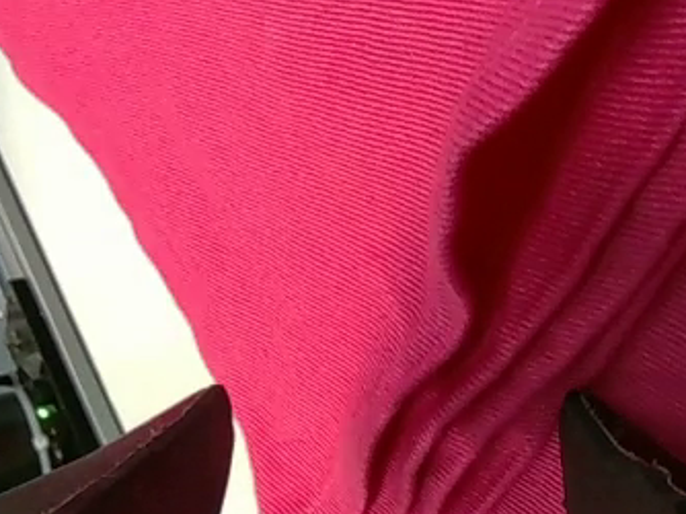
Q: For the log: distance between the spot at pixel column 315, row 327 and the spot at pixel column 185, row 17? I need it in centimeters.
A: About 9.2 centimeters.
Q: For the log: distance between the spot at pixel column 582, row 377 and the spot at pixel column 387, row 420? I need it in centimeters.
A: About 4.4 centimeters.
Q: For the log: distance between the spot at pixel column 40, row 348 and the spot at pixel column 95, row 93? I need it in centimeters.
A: About 24.9 centimeters.
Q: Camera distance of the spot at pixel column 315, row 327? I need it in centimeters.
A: The spot at pixel column 315, row 327 sits about 19.7 centimeters away.
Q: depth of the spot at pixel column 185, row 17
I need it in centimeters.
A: I'd say 22.4 centimeters.
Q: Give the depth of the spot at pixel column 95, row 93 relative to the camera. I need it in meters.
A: About 0.278 meters.
